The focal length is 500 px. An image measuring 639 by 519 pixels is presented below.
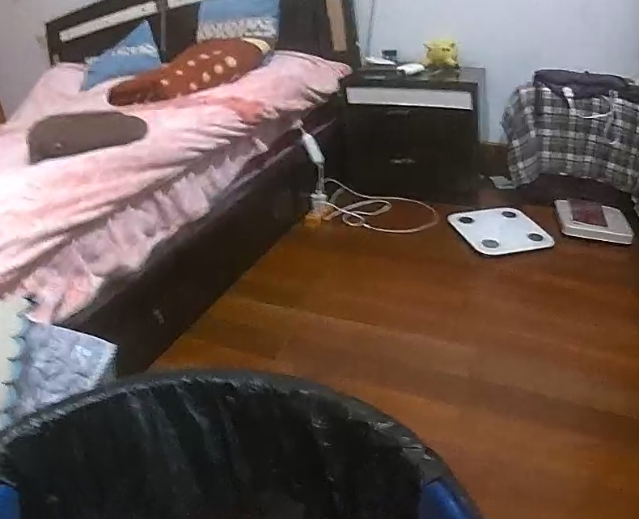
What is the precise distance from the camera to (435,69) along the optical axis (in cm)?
179.5

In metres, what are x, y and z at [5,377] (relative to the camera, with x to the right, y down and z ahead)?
(-0.303, 0.109, 0.404)

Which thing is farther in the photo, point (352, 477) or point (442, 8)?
point (442, 8)

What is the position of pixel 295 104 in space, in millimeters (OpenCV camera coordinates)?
(-65, -534, 1663)

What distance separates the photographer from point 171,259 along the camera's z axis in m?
1.169

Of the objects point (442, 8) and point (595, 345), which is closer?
point (595, 345)

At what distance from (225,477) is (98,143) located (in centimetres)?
98.7

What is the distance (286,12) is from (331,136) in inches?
24.98

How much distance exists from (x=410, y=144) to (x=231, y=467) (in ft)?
5.259

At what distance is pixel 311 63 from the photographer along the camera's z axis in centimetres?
192.3

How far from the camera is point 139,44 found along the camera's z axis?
2.269m

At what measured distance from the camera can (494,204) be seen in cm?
180.0

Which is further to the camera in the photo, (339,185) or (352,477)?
(339,185)

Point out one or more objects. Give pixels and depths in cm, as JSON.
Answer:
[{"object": "black nightstand", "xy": [412, 128], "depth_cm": 174.7}, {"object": "white scale", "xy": [501, 229], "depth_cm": 161.5}, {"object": "pink cover", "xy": [57, 177], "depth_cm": 94.9}, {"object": "black-lined trash bin", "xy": [186, 403], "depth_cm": 34.8}, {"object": "plaid-covered box", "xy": [590, 137], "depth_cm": 157.1}]

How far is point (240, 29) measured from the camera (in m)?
1.943

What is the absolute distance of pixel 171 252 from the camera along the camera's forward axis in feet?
3.813

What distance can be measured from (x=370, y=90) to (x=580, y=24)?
928 mm

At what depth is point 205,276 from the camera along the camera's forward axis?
1.311 meters
